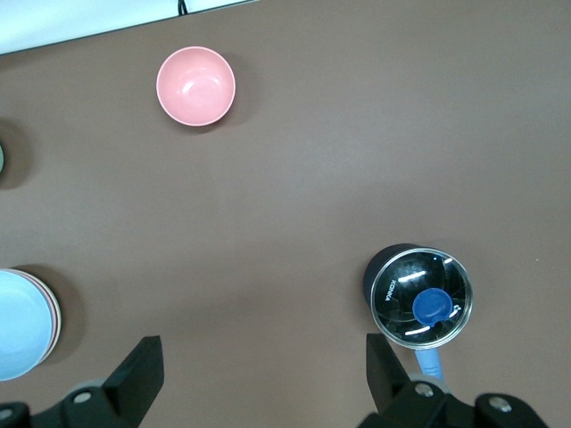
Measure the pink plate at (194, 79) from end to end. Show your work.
Actual size ≈ 13.7 cm
Endpoints: (195, 46), (195, 126)
Size in the image = 126 - 46 = 80 px
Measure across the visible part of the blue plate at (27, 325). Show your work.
Actual size ≈ 16.5 cm
Endpoints: (26, 279), (26, 372)
Size in the image = 372 - 279 = 93 px
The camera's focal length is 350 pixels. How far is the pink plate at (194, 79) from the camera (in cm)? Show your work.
Depth = focal length · actual size / size in the image = 350 · 13.7 / 80 = 59.9 cm
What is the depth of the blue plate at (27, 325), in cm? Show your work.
Depth = focal length · actual size / size in the image = 350 · 16.5 / 93 = 62.1 cm
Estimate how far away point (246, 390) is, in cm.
68.2
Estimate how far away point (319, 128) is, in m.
0.649
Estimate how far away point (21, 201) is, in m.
0.665
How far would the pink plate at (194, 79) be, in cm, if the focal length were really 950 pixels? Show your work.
Depth = focal length · actual size / size in the image = 950 · 13.7 / 80 = 162.7 cm
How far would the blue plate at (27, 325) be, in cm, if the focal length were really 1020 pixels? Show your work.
Depth = focal length · actual size / size in the image = 1020 · 16.5 / 93 = 181.0 cm
